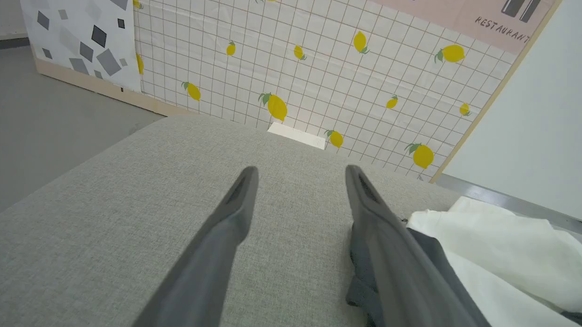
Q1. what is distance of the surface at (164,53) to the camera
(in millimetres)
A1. 843

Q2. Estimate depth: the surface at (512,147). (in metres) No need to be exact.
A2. 0.97

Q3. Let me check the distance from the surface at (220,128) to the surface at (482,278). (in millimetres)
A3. 371

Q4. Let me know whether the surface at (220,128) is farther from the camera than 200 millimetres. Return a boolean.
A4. True

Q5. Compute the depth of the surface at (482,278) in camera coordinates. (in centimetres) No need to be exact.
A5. 21

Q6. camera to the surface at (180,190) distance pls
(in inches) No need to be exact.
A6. 9

